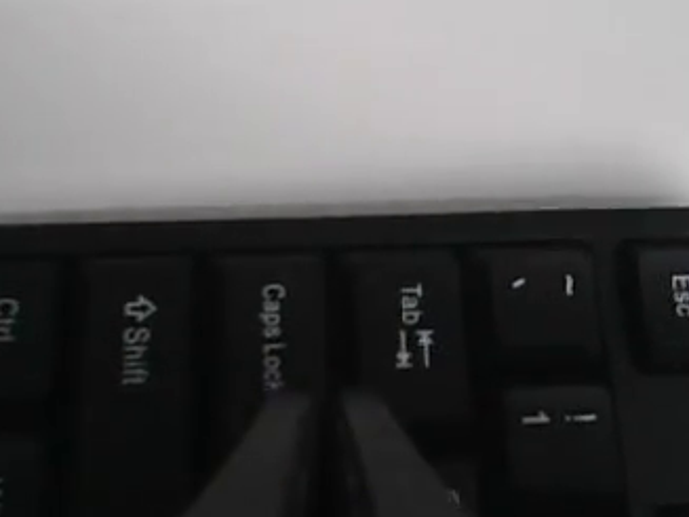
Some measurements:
The spot at column 184, row 406: less than 6.8 centimeters from camera? (Y/N) N
Estimate the distance from the camera to the spot at column 494, row 298. 14.5 centimeters
How far is the spot at column 371, row 72 from where the picture was taken? 17.9 centimeters
what is distance of the spot at column 220, row 22 to the camera 18.0 centimeters
what is distance of the spot at column 447, row 313 to the camera 14.4 centimeters
Need the closer of the spot at column 479, row 315 and the spot at column 272, row 494 to the camera. the spot at column 272, row 494
